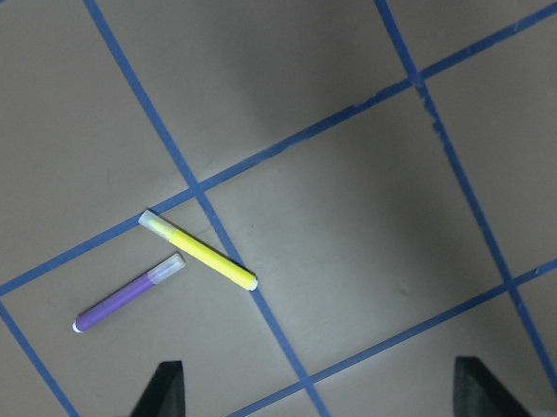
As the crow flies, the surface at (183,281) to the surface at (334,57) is 27 cm.
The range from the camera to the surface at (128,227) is 44 cm.
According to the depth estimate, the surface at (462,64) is 42 cm from the camera.
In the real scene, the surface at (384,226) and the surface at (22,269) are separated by 37 cm, point to point.
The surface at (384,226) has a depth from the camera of 45 cm.
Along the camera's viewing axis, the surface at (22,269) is 45 cm out.
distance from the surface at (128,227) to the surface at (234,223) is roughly 11 cm
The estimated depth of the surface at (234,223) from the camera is 45 cm.
